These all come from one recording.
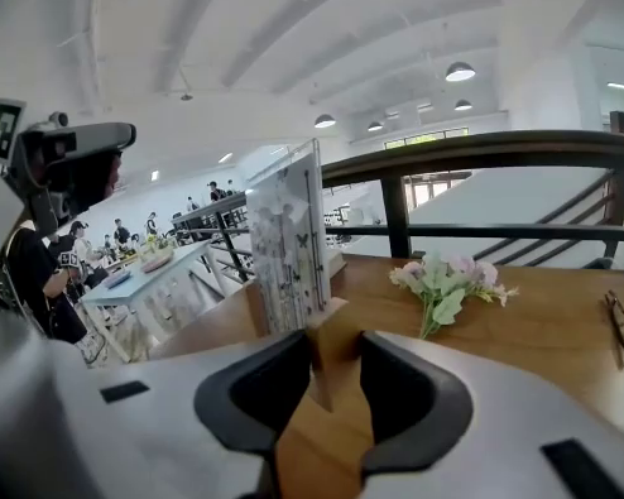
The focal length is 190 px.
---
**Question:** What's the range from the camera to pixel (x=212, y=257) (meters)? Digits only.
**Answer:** 1.479

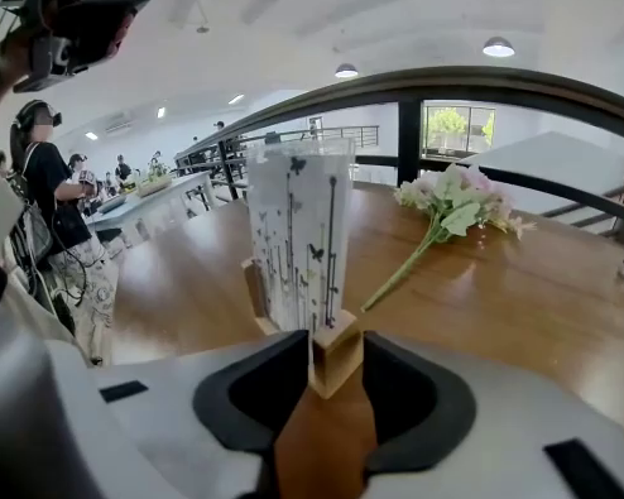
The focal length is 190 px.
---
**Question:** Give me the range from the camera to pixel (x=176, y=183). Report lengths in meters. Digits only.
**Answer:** 1.134

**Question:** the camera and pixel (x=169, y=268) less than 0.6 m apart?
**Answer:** yes

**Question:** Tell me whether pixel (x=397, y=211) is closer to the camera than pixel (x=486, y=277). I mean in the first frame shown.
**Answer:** no

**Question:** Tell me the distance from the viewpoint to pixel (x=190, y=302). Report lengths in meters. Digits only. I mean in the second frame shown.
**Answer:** 0.210

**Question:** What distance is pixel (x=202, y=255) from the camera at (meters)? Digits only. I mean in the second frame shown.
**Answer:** 0.299

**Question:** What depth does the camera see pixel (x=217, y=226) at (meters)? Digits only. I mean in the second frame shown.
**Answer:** 0.394

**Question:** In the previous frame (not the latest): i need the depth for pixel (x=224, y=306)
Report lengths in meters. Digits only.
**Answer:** 0.518

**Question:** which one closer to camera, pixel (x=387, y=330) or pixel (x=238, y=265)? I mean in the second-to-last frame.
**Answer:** pixel (x=387, y=330)

